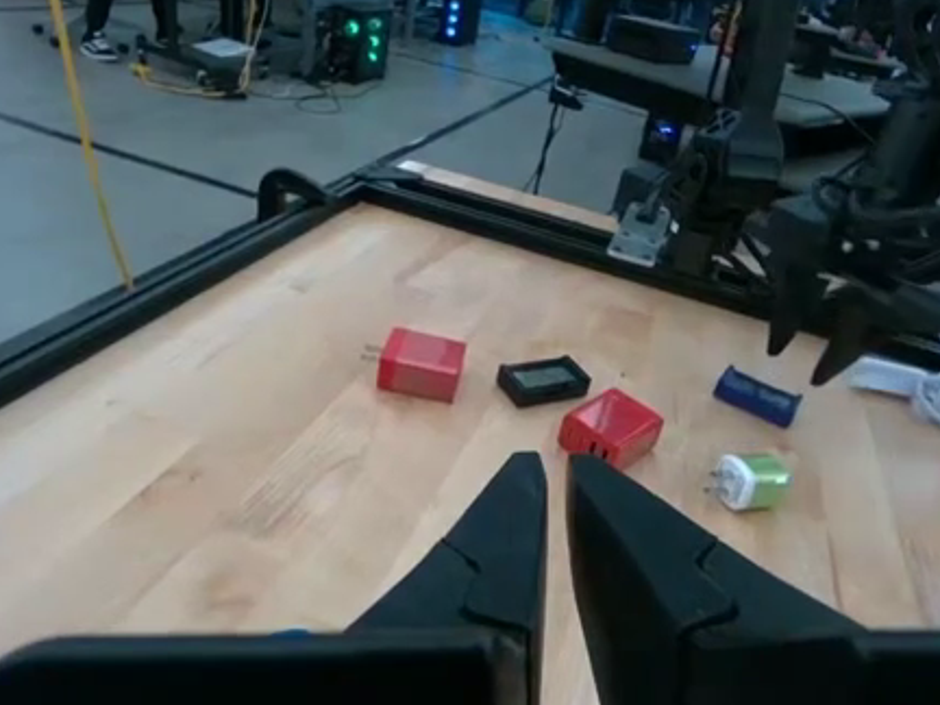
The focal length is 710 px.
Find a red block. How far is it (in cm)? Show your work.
Pixel: (421, 360)
Endpoints: (382, 356), (461, 374)
Size in pixels = √((461 - 382)² + (374 - 356)²) = 81 px
Real size ≈ 5.5 cm
Depth = focal length · real size / size in pixels = 710 · 5.5 / 81 = 48.2 cm
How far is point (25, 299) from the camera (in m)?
2.00
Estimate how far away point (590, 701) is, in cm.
32.0
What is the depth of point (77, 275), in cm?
216.5
